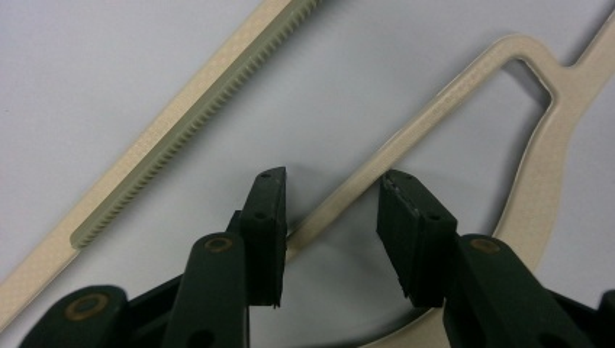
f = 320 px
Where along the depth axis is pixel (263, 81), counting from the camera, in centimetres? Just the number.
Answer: 10.2
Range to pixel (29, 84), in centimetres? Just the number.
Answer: 10.7
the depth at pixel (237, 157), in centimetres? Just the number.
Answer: 10.7
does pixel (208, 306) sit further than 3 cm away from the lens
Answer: yes
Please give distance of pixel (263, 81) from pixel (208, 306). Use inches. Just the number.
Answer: 2.9
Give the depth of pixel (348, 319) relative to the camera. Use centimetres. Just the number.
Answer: 11.3
